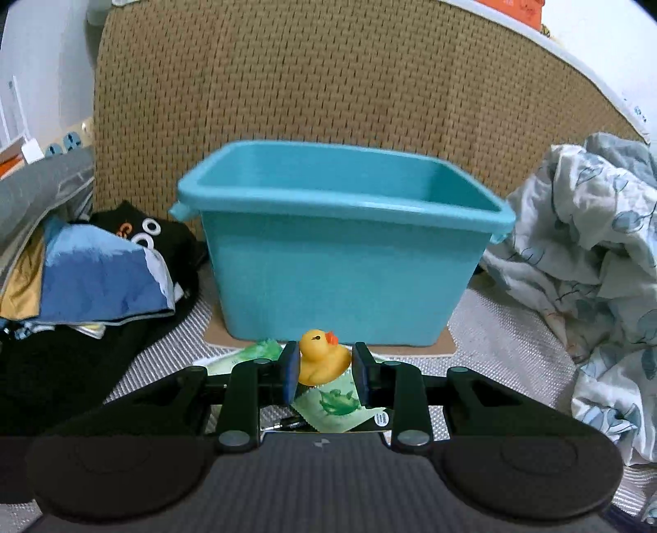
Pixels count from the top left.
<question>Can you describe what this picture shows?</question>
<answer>A black gripper reaches toward a yellow rubber duck in front of a teal plastic bin, with green packets nearby, fabric on both sides and a woven panel behind.</answer>
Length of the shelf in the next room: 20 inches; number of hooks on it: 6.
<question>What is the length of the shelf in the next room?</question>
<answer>20 inches</answer>
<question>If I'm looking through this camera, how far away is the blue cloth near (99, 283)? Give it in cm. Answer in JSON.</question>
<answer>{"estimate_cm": 24.3}</answer>
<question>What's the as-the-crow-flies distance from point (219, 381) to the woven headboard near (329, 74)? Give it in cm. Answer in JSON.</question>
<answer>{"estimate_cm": 38.7}</answer>
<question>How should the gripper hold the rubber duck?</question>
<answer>Close gently around its body so the soft toy isn't squashed.</answer>
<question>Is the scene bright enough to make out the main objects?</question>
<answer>Yes, the scene is well lit and the main objects are easy to make out.</answer>
